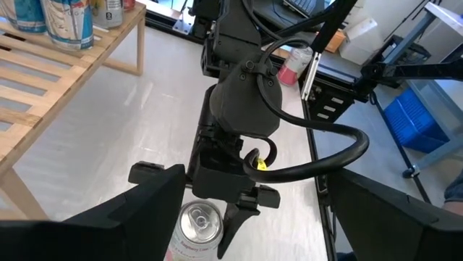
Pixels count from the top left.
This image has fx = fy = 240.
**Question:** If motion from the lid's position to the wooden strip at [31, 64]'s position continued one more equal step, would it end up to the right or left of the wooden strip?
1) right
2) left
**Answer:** 2) left

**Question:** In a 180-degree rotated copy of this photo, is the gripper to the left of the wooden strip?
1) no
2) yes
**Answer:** 2) yes

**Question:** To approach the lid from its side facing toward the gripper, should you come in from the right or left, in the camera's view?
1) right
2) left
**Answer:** 1) right

